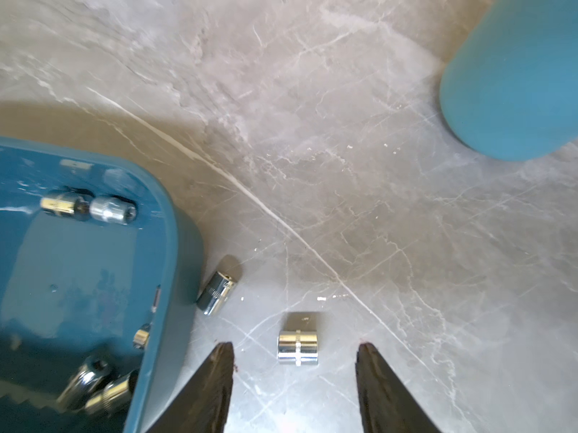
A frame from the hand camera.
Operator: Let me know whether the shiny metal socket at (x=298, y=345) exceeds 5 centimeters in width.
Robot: no
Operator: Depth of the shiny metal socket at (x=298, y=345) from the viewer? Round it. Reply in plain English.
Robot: Depth: 16 centimeters.
